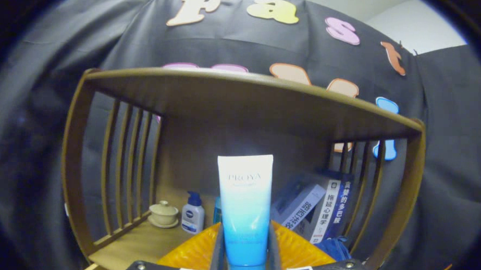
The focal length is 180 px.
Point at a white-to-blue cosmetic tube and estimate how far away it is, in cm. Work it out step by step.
Position in the image: (245, 214)
Edge pixels: (221, 220), (270, 219)
Size in the image = √((270 - 221)² + (220 - 219)²) = 49 px
Actual size ≈ 3.5 cm
Distance = focal length × actual size / size in the image = 180 × 3.5 / 49 = 12.9 cm
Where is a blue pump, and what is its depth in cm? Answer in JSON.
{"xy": [193, 213], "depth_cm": 43.2}
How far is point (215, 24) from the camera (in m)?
0.52
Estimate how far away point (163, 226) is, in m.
0.42
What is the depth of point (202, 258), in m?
0.08
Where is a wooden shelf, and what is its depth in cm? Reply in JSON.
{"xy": [243, 100], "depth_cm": 25.9}
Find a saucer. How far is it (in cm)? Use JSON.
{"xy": [160, 226], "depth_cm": 41.9}
